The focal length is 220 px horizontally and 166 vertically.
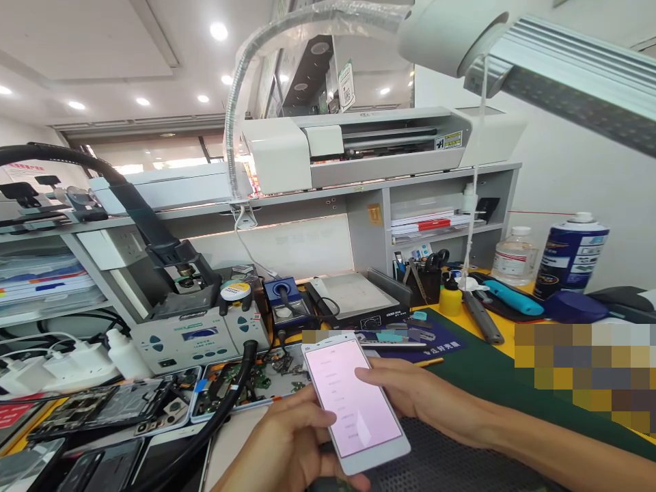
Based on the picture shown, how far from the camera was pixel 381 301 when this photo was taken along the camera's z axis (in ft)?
1.43

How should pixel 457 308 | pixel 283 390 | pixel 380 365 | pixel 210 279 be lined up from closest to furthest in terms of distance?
pixel 380 365 → pixel 283 390 → pixel 210 279 → pixel 457 308

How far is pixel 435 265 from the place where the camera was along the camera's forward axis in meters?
0.45

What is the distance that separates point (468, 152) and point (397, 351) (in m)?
0.50

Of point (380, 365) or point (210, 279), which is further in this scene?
point (210, 279)

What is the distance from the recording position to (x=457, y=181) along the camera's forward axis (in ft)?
1.88

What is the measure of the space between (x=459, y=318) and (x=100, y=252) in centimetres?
64.8

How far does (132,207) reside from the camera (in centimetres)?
27.2

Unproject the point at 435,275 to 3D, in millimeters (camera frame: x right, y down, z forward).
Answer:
(218, 80, 475)

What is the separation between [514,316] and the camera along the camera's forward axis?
44.3cm

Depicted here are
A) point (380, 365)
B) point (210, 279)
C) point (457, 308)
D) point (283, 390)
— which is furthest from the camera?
point (457, 308)

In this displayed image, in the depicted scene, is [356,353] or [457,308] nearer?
[356,353]

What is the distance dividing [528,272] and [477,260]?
0.13m

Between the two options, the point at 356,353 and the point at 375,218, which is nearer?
the point at 356,353

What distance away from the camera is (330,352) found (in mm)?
254

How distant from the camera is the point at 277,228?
56.9cm

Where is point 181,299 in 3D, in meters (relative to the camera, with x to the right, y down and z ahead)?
(-0.253, 0.121, 0.351)

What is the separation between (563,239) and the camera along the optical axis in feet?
1.41

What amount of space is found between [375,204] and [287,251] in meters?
0.29

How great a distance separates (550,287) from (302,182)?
545 millimetres

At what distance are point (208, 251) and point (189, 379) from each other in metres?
0.36

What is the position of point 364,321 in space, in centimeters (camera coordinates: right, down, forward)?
(6.6, 18.4, 41.6)

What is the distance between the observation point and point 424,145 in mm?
501
